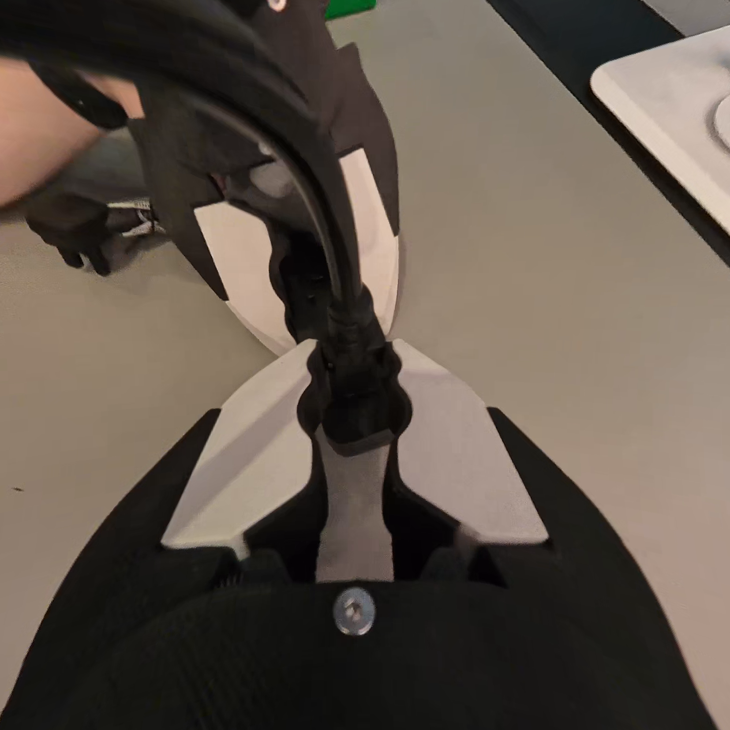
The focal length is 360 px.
point (709, 235) z distance from camera ... 22 centimeters
point (153, 93) range from camera ... 12 centimeters
depth reading for the plug seen at (356, 402) ... 14 centimeters
